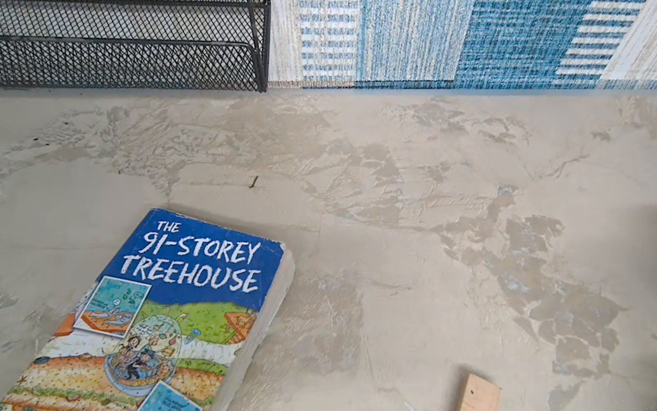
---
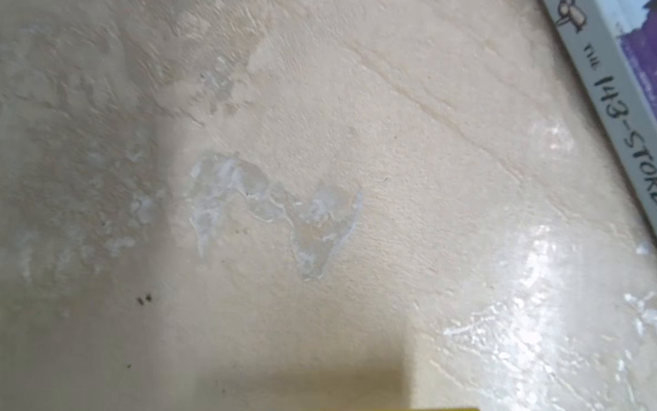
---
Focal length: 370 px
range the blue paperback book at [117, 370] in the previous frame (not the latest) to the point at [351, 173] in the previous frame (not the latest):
9.7 inches
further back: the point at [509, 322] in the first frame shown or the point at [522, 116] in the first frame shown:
The point at [522, 116] in the first frame shown
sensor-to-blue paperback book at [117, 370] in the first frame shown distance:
10.1 inches
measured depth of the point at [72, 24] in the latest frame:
5.5 inches
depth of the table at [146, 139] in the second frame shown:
5.4 inches
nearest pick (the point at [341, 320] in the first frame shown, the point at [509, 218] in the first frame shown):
The point at [341, 320] in the first frame shown
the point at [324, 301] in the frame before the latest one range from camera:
12.2 inches
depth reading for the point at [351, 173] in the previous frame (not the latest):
15.3 inches
